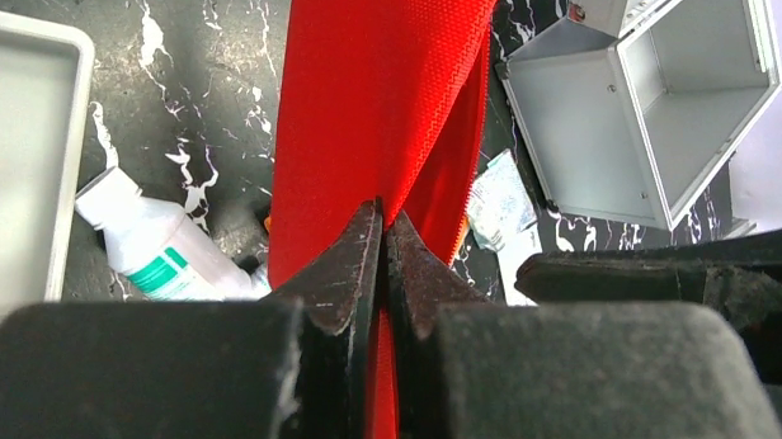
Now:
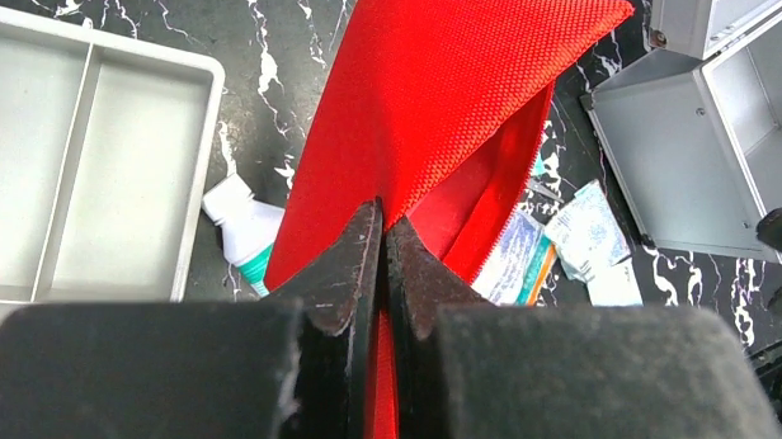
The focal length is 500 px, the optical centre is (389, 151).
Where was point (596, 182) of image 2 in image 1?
[507, 151]
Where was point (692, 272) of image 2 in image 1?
[588, 231]
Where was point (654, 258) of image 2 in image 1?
[557, 221]
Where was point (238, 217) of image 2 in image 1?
[124, 218]
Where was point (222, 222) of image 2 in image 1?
[104, 226]
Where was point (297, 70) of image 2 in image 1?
[188, 38]
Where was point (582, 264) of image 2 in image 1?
[493, 234]
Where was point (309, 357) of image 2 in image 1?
on the gripper
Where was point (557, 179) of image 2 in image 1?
hidden
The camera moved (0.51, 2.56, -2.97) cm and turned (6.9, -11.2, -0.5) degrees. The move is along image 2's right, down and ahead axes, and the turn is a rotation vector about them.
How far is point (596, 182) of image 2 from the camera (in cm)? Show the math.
Same point in image 1: (507, 151)
Lens distortion: small
With the camera's turn undone = (507, 151) rotated by (-6.9, 11.2, 0.5) degrees = (618, 215)
Parallax in y = 215 - 182 = 33 px
Pixels from centre = 215 - 151 = 64 px
Depth = (focal length × move down - pixels from centre × move ahead) / parallax = (500 × 2.56 - 64 × (-2.97)) / 33 = (1280 - (-190.08)) / 33 = 1470.08 / 33 = 44.5 cm
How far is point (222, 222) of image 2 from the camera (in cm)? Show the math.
Same point in image 1: (104, 226)
Lens distortion: small
With the camera's turn undone = (104, 226) rotated by (-6.9, 11.2, 0.5) degrees = (216, 278)
Parallax in y = 278 - 222 = 56 px
Pixels from centre = 278 - 151 = 127 px
Depth = (focal length × move down - pixels from centre × move ahead) / parallax = (500 × 2.56 - 127 × (-2.97)) / 56 = (1280 - (-377.19)) / 56 = 1657.19 / 56 = 29.6 cm
